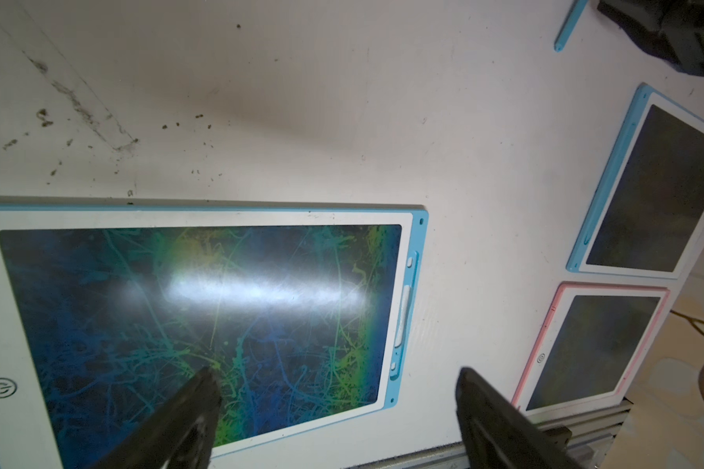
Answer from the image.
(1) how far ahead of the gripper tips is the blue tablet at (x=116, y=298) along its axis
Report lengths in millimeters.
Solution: I'd say 59 millimeters.
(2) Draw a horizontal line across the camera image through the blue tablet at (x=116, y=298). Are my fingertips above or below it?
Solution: The fingertips appear below the blue tablet at (x=116, y=298) in the camera image.
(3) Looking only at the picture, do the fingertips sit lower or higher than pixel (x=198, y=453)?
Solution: In the picture, the fingertips appear higher than pixel (x=198, y=453).
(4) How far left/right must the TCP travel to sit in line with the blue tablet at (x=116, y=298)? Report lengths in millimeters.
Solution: From here, 129 millimeters to the left.
